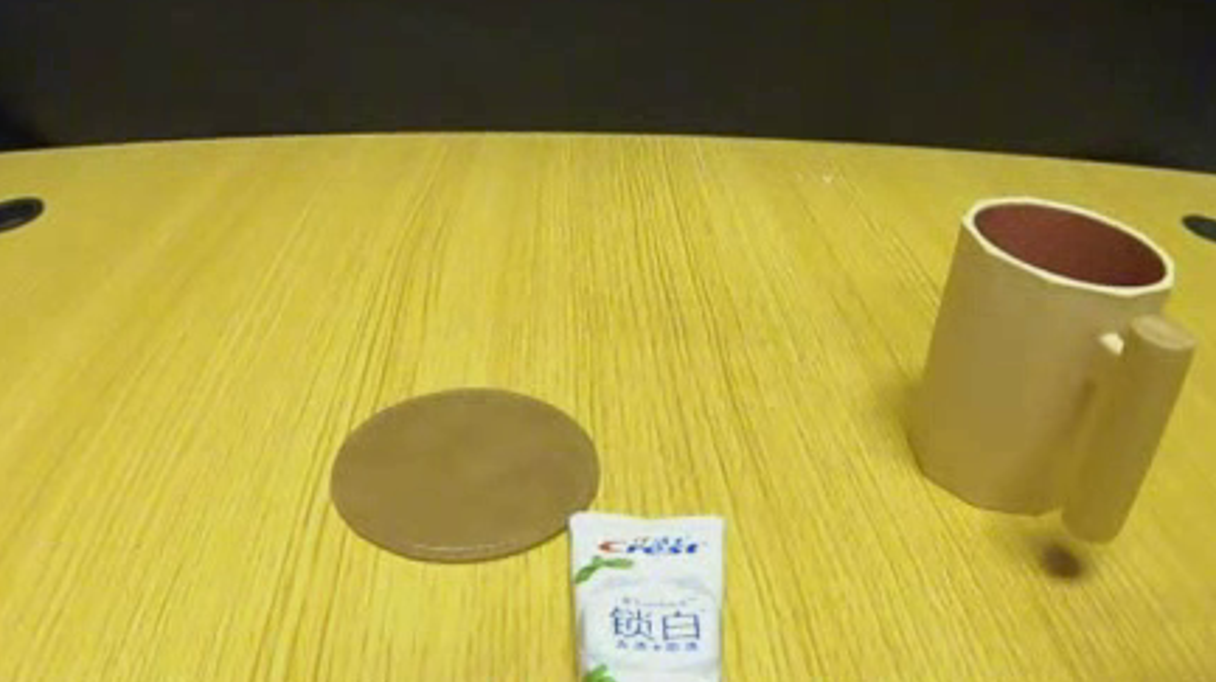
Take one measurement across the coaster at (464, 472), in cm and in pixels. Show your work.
Real size ≈ 9.4 cm
Edge pixels: (329, 475), (599, 475)
Apparent size = 599 - 329 = 270 px
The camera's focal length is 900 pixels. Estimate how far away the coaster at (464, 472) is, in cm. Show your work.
Distance = focal length × real size / apparent size = 900 × 9.4 / 270 = 31.3 cm
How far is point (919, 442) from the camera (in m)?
0.321
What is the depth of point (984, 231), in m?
0.303
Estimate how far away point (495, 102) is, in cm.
62.6
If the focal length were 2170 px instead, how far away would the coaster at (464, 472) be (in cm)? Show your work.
Distance = focal length × real size / apparent size = 2170 × 9.4 / 270 = 75.5 cm
